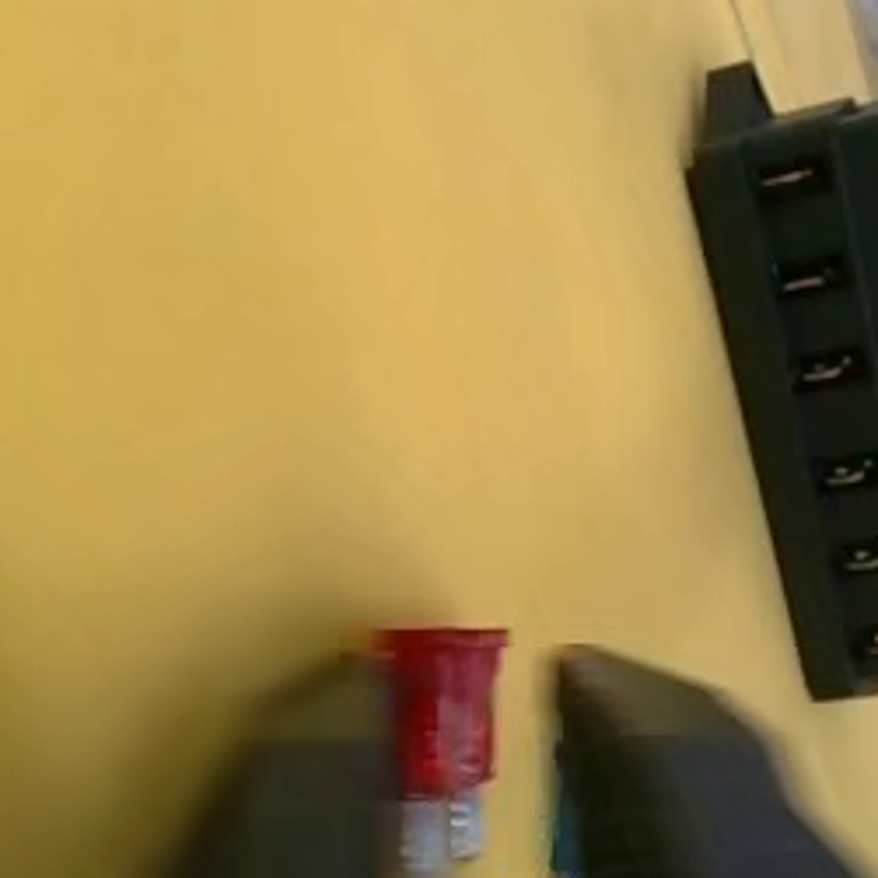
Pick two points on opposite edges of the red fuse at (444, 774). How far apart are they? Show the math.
Actual size ≈ 1.8 cm
Endpoints: (444, 627), (444, 865)
Size in the image = 865 − 627 = 238 px
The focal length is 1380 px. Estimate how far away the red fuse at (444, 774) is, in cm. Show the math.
Distance = focal length × actual size ÷ size in the image = 1380 × 1.8 ÷ 238 = 10.4 cm
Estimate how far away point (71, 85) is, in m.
0.080
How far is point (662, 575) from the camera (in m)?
0.164
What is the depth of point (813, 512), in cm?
21.8
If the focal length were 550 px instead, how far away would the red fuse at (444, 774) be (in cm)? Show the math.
Distance = focal length × actual size ÷ size in the image = 550 × 1.8 ÷ 238 = 4.2 cm
